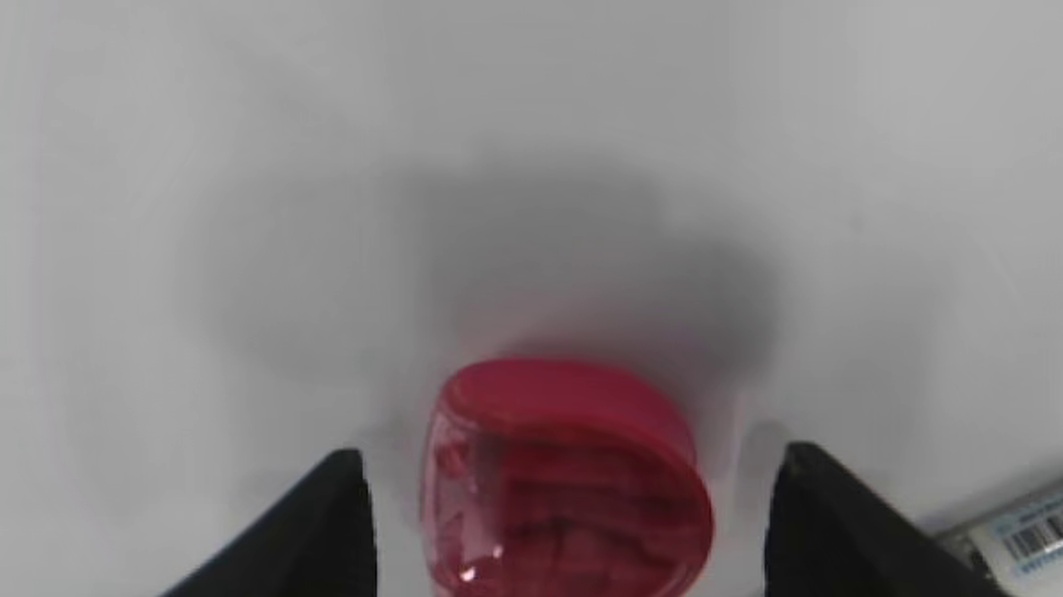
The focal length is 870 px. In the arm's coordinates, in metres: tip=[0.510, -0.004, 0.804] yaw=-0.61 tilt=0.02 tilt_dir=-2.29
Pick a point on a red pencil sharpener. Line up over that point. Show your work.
Red pencil sharpener: pixel (563, 494)
Where the gripper would land: (567, 472)
Error right in the picture ≈ 0.000 m
Error up in the picture ≈ -0.003 m
Picture right, in the arm's axes = (cos(yaw), sin(yaw)) = (cos(-0.61), sin(-0.61)) = (0.820, -0.573)
Picture up, in the arm's axes = (-sin(yaw), cos(yaw)) = (0.573, 0.820)
Move = error right × picture right + error up × picture up = 0.000 × (0.820, -0.573) + (-0.003) × (0.573, 0.820) = (-0.002, -0.002) m
Target = tip + move = (0.510, -0.004) + (-0.002, -0.002) = (0.508, -0.006) m
Distance to move = √((-0.002)² + (-0.002)²) = 0.003 m
Lined up before the move (within 0.02 m)? 0.003 < 0.02, so yes
